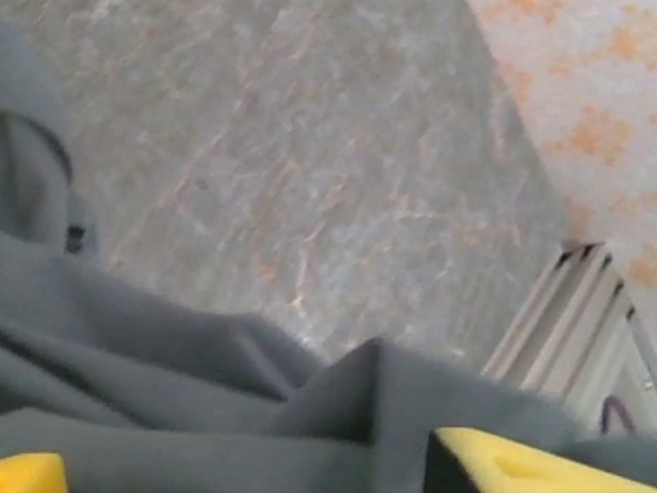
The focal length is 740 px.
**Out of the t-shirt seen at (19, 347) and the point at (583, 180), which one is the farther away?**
the point at (583, 180)

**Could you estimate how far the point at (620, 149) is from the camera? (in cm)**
about 69.3 centimetres

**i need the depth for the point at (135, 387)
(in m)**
about 0.241 metres

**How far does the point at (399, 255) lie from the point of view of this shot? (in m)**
about 0.500 metres

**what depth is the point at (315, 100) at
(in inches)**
about 18.1 inches

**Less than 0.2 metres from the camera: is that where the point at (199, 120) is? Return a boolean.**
false

